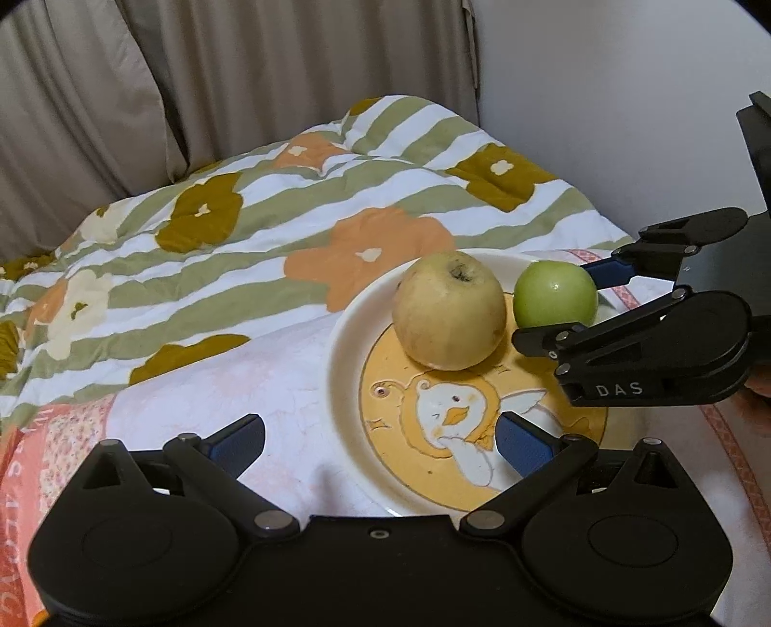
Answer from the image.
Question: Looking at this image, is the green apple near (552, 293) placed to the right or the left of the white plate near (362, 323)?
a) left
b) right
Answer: b) right

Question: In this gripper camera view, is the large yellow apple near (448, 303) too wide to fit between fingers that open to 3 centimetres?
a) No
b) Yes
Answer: b) Yes

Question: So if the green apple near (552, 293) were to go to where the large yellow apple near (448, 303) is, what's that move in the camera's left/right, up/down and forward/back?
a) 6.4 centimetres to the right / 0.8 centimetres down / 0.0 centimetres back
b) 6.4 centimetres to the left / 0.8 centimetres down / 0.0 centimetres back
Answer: b) 6.4 centimetres to the left / 0.8 centimetres down / 0.0 centimetres back

